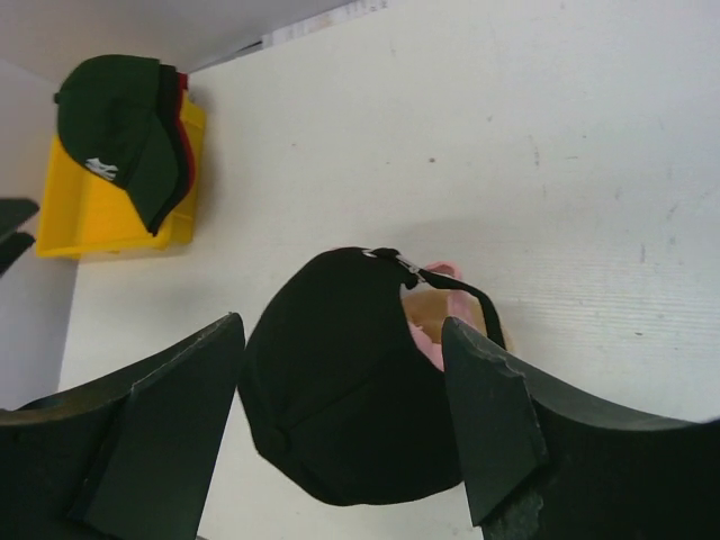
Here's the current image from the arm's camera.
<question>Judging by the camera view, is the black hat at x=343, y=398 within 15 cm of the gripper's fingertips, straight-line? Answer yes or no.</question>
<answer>Yes.</answer>
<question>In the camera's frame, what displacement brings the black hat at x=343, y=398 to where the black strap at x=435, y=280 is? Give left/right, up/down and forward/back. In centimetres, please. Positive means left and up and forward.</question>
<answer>[-5.7, +6.2, +4.9]</answer>
